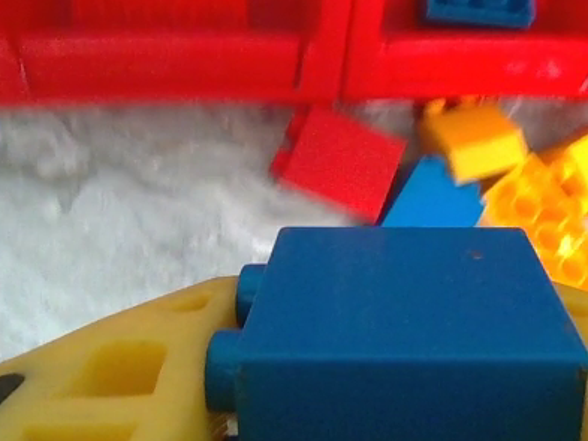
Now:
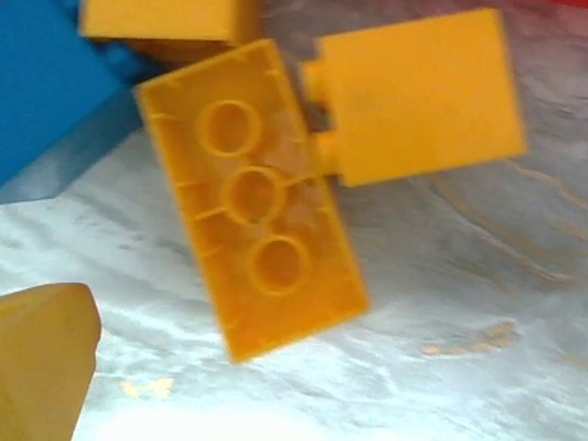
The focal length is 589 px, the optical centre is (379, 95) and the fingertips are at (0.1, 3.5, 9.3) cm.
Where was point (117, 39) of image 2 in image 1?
[473, 178]
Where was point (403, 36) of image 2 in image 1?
out of view
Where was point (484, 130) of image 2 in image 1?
out of view
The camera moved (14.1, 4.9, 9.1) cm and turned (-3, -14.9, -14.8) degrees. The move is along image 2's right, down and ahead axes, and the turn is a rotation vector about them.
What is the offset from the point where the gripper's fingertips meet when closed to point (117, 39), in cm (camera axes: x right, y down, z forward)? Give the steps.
Match in image 1: (473, 178)
Lens distortion: small
Without the rotation = (473, 178) rotated by (3, 14.9, 14.8) degrees = (615, 195)
Shift in x = 615 − 117 = 498 px
Pixels from centre = 615 − 379 = 236 px
Depth = (focal length × move right − pixels from centre × move ahead) / shift = (589 × 14.1 − 236 × 9.1) / 498 = (8304.9 − 2147.6) / 498 = 6157.3 / 498 = 12.4 cm
Right of the camera = (x − centre x) × depth / focal length = (117 − 379) × 12.4 / 589 = -5.5 cm
Down from the camera = (y − centre y) × depth / focal length = (39 − 95) × 12.4 / 589 = -1.2 cm
From the fingertips = (right, down, depth) − fingertips = (-5.5, -1.2, 12.4) − (0.1, 3.5, 9.3) = (-5.6, -4.7, 3.1) cm
Would closing now pinch that exact spot? no
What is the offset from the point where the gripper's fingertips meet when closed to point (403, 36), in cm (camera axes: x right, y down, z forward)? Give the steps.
Match in image 1: out of view, so can't triangulate
Estimated depth ≈ 12.3 cm
Right of the camera = (x − centre x) × depth / focal length = (403 − 379) × 12.3 / 589 = 0.5 cm
Down from the camera = (y − centre y) × depth / focal length = (36 − 95) × 12.3 / 589 = -1.2 cm
From the fingertips = (right, down, depth) − fingertips = (0.5, -1.2, 12.3) − (0.1, 3.5, 9.3) = (0.4, -4.7, 3.0) cm
Would closing now pinch that exact spot? no
